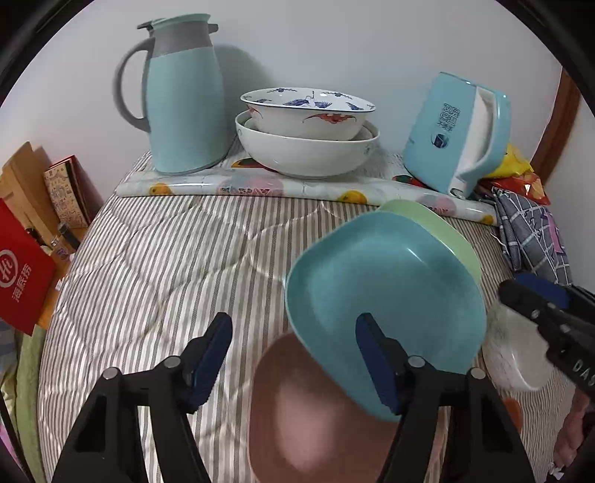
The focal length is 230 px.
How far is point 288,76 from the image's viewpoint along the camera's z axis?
29.5cm

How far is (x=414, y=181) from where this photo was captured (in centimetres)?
32.6

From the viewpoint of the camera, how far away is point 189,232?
23.3 centimetres

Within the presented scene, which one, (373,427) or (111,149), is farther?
(111,149)

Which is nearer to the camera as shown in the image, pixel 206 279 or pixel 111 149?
pixel 206 279

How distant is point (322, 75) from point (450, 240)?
326mm

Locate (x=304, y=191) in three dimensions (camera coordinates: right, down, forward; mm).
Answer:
(12, -78, 260)

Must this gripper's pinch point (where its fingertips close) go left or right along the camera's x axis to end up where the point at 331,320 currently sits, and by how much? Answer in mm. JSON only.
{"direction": "right", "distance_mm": 25}

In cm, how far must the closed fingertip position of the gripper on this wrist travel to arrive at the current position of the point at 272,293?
7.2

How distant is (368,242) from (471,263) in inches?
5.80

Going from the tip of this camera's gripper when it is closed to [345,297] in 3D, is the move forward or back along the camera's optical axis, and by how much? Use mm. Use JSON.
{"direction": "forward", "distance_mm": 27}

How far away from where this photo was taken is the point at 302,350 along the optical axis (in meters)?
0.157

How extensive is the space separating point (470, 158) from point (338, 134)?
197mm

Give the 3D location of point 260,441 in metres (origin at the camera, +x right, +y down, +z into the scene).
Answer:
(-0.022, 0.120, 0.112)

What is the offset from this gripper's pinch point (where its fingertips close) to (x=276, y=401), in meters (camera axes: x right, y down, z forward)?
(-0.012, 0.067, 0.008)

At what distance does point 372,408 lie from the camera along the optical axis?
96mm

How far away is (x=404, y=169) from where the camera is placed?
0.344 metres

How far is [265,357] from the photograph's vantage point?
141 millimetres

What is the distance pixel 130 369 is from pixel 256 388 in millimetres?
120

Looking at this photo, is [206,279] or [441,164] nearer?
[206,279]

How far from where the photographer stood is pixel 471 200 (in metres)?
0.305

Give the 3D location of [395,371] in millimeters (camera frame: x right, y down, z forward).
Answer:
(37, 41, 69)

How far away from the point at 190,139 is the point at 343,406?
34.3 cm

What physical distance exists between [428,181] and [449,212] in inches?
2.71

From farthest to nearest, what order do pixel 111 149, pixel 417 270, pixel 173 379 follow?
pixel 111 149 → pixel 417 270 → pixel 173 379

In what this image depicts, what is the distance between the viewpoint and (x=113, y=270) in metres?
0.196

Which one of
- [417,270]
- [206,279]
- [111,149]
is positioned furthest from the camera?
[111,149]
